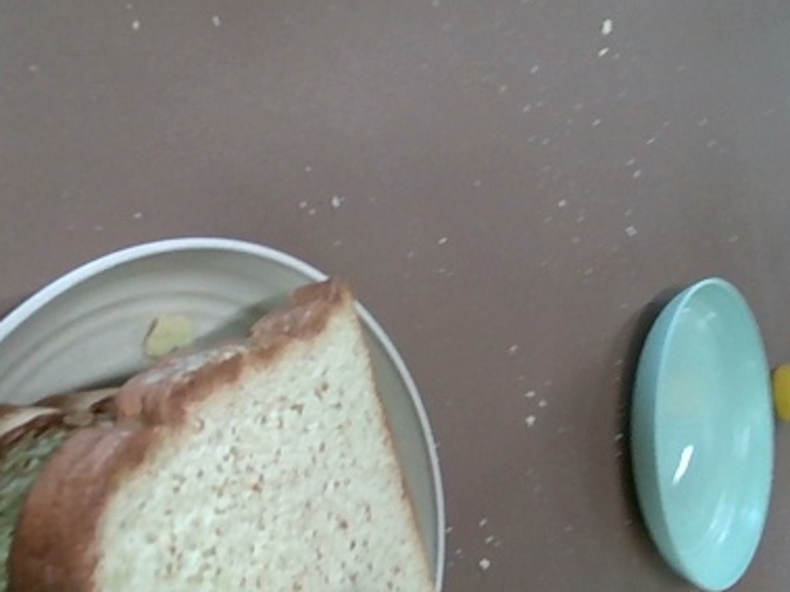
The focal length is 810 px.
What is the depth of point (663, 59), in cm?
55.3
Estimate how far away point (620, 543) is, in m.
0.472
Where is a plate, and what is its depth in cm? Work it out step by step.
Location: (701, 415)
Endpoints: (701, 282), (701, 586)
Size in pixels = 586 - 282 = 304 px
Physical size ~ 19.4 cm
Distance = focal length * physical size / size in pixels = 810 * 19.4 / 304 = 51.7 cm
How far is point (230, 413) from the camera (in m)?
0.179
